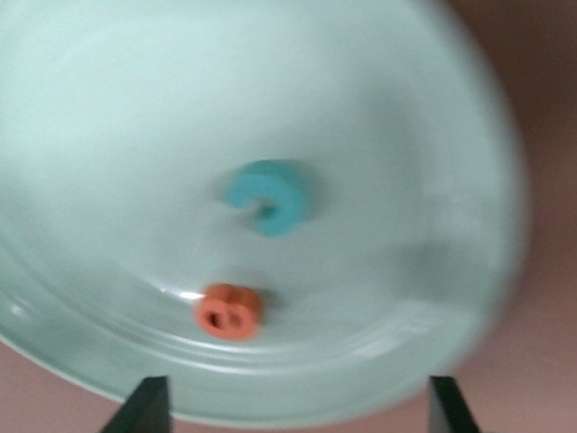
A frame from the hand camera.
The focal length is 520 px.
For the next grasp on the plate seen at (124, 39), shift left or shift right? The lateral correction needed for the plate seen at (124, 39) is to the left.
